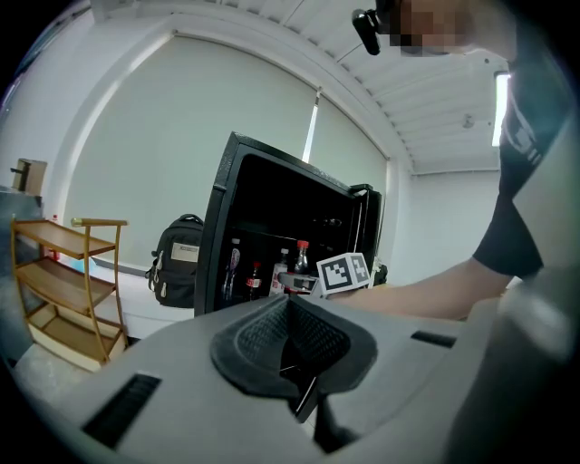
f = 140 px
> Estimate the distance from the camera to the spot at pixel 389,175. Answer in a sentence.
It's about 215.3 cm away.
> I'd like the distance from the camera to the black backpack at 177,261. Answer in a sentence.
Its depth is about 54.5 cm.
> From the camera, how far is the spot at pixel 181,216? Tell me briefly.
Estimated at 65.8 cm.
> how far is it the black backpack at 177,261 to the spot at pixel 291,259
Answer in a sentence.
It comes to 55.5 cm.
